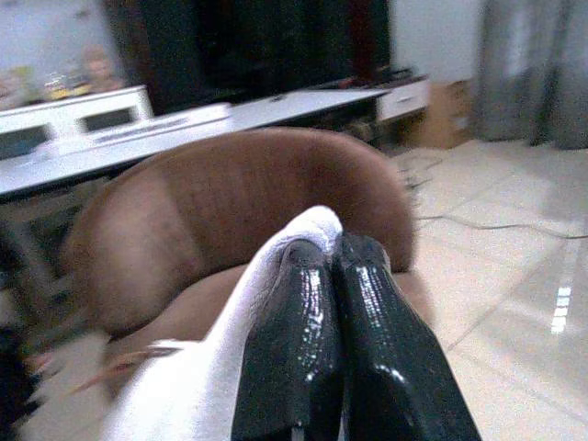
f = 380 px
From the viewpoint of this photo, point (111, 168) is 1060 mm away.
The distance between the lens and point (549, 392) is 979 mm.
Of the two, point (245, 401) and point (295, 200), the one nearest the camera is point (245, 401).
